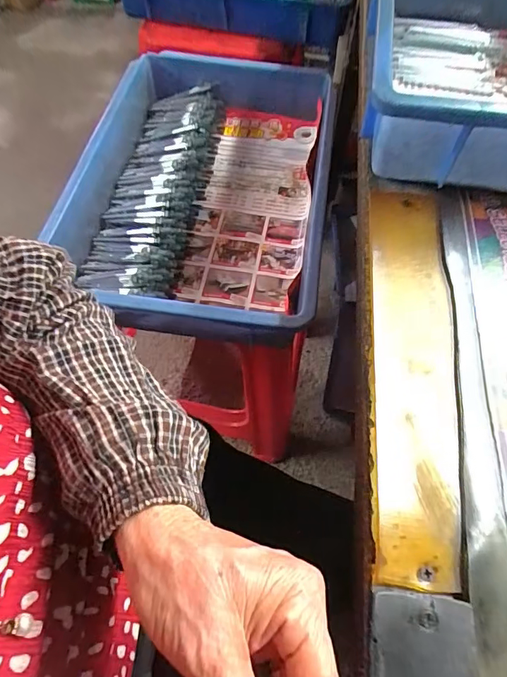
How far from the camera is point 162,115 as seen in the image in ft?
2.095

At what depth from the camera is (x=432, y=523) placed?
0.788 feet

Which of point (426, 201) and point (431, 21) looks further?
point (431, 21)

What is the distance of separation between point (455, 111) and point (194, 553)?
0.315 metres

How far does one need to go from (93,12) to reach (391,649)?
2.246m

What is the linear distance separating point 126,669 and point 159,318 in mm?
282

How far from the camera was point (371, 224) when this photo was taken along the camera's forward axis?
35.3 centimetres

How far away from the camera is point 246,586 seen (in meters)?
0.179

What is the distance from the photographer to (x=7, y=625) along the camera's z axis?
21.3cm

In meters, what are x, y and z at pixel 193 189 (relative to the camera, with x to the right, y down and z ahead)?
(-0.077, -0.189, 0.554)

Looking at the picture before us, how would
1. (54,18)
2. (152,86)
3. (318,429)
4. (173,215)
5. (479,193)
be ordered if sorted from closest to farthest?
(479,193)
(173,215)
(152,86)
(318,429)
(54,18)

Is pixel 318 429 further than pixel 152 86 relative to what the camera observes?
Yes

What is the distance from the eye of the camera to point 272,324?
40.5 centimetres

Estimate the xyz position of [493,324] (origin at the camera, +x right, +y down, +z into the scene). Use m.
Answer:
(0.166, -0.009, 0.301)

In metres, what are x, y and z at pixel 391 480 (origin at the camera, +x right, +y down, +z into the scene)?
(0.079, 0.081, 0.251)

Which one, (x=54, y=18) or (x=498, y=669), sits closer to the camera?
(x=498, y=669)

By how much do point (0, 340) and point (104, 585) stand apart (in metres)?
0.171

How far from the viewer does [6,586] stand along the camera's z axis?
8.63 inches

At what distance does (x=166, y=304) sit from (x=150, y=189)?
8.41 inches

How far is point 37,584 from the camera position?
0.761 feet

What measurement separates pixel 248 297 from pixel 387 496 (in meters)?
0.303

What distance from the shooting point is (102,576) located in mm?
288

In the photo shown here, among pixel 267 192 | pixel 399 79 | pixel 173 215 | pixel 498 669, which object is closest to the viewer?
pixel 498 669
